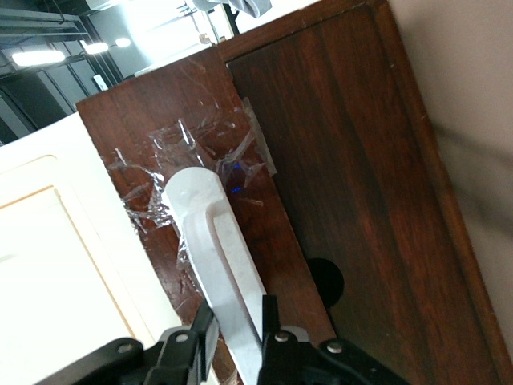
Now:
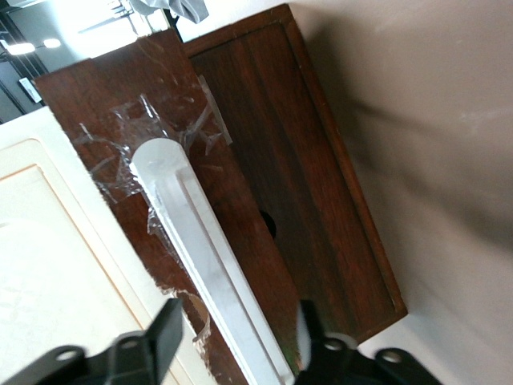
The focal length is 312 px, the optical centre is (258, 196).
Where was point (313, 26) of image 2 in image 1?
[423, 5]
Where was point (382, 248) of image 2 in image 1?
[494, 319]
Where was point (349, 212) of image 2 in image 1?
[447, 266]
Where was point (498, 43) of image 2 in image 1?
out of view
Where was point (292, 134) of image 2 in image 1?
[376, 159]
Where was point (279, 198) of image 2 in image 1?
[351, 244]
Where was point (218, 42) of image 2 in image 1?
[281, 32]
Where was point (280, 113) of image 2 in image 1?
[362, 130]
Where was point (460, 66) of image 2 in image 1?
out of view
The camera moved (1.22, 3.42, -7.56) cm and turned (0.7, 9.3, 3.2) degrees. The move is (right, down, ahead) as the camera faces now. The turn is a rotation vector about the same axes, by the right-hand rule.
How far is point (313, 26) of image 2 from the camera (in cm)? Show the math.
Same point in image 1: (423, 5)
Lens distortion: small
With the camera's turn undone = (423, 5) rotated by (-0.7, -9.3, -3.2) degrees = (352, 15)
Parallax in x = 352 - 313 = 39 px
Pixels from centre = 352 - 258 = 94 px
Depth = (focal length · move right - pixels from centre · move ahead) / parallax = (312 · 1.22 - 94 · (-7.56)) / 39 = (380.64 - (-710.64)) / 39 = 1091.28 / 39 = 28.0 cm
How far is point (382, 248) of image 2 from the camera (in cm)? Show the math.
Same point in image 1: (494, 319)
Lens distortion: small
With the camera's turn undone = (494, 319) rotated by (-0.7, -9.3, -3.2) degrees = (429, 300)
Parallax in y = 300 - 248 = 52 px
Pixels from centre = 300 - 196 = 104 px
Depth = (focal length · move down - pixels from centre · move ahead) / parallax = (312 · 3.42 - 104 · (-7.56)) / 52 = (1067.04 - (-786.24)) / 52 = 1853.28 / 52 = 35.6 cm
